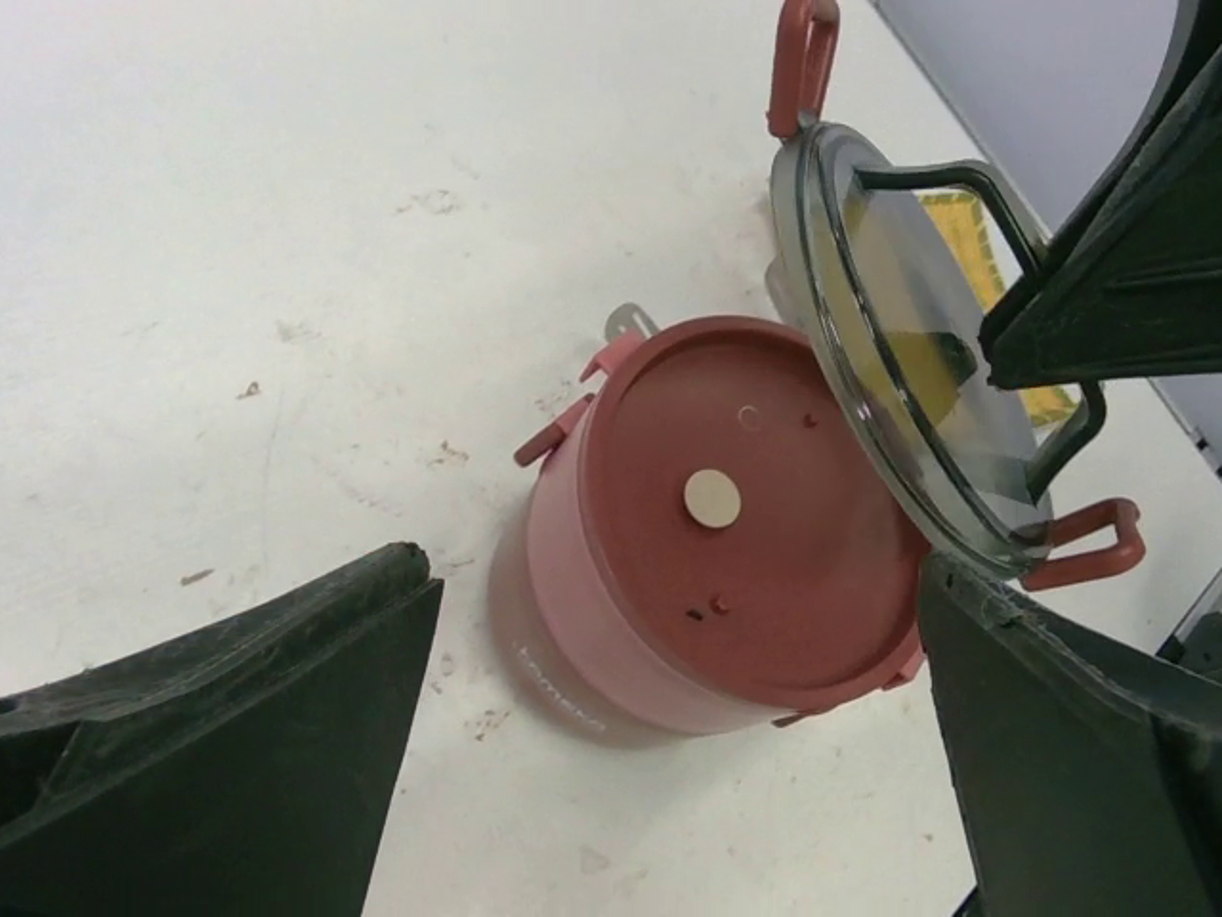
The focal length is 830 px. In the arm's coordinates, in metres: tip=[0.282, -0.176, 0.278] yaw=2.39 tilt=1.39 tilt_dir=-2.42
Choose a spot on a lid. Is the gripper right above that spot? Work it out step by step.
Lid: pixel (753, 533)
Going straight down, the gripper lands at: (426, 757)
Error right in the picture: about 0.076 m
Error up in the picture: about 0.060 m
Picture right, in the arm's axes = (cos(yaw), sin(yaw)) = (cos(2.39), sin(2.39)) = (-0.731, 0.683)
Picture up, in the arm's axes = (-sin(yaw), cos(yaw)) = (-0.683, -0.731)
Move = error right * picture right + error up * picture up = 0.076 * (-0.731, 0.683) + 0.060 * (-0.683, -0.731) = (-0.097, 0.008) m
Target = tip + move = (0.282, -0.176) + (-0.097, 0.008) = (0.185, -0.168) m
Distance to move = sqrt((-0.097)^2 + 0.008^2) = 0.097 m
Lined up (within 0.02 m)? 0.097 >= 0.02, so no
